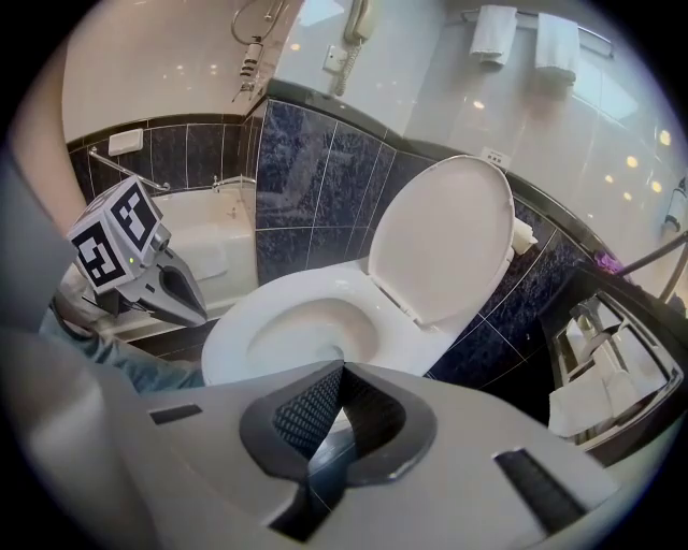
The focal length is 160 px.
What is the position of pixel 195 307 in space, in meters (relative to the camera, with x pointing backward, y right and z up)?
(-0.177, -0.209, -0.038)

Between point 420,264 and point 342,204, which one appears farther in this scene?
point 342,204

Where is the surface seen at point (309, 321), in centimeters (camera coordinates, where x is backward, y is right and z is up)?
(-46.9, -10.8, -12.4)

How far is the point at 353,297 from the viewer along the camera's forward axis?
1.507 ft

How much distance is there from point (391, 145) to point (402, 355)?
2.630ft

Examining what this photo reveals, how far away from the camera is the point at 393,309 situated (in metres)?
0.420

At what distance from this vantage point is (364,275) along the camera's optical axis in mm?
495

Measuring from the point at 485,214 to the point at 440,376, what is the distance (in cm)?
74.4

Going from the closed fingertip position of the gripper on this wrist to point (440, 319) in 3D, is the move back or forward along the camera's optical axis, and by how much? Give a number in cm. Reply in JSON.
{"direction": "forward", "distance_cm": 26.7}

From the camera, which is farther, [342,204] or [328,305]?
[342,204]

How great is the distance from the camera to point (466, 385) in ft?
1.842

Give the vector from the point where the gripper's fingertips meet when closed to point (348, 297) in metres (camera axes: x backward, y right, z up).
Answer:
(-0.354, 0.017, 0.005)

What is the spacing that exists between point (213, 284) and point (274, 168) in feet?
1.671

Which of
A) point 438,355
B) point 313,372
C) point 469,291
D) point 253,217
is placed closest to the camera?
point 313,372

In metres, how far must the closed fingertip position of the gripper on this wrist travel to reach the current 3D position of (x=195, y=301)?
0.221

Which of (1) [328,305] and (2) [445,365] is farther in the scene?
(2) [445,365]

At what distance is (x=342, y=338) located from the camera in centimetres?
52.2

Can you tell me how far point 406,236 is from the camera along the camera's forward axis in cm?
44.2

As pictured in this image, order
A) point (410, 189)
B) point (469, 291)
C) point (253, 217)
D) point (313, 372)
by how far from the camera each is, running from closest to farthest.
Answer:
point (313, 372), point (469, 291), point (410, 189), point (253, 217)

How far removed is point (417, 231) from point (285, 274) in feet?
1.932

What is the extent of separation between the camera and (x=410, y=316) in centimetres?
41.0

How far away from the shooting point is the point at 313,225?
65.1cm

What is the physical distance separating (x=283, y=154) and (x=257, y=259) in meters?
0.393

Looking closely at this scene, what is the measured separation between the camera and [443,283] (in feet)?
1.232

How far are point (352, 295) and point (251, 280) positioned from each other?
1.617 ft

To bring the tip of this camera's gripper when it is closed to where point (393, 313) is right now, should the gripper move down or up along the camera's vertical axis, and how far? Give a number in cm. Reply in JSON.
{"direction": "down", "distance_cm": 3.4}

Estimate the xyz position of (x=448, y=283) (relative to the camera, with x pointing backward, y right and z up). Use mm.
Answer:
(-365, 258, -7)
